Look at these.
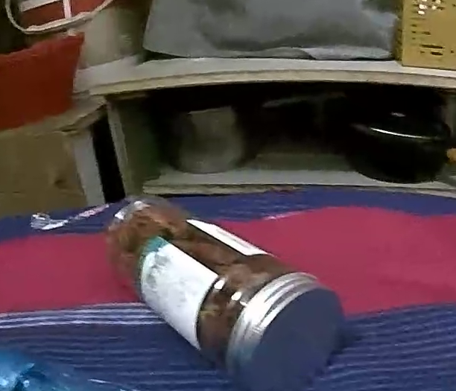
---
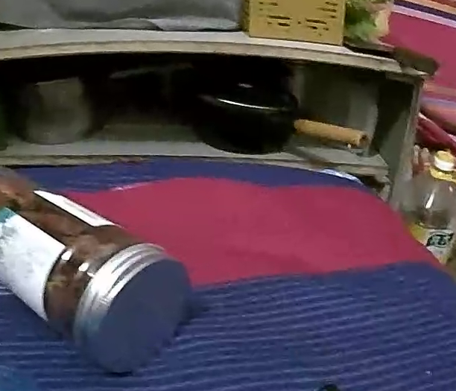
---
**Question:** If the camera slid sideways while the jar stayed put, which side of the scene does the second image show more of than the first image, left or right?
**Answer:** Right.

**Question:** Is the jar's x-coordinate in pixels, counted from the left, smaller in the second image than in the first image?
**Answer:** Yes.

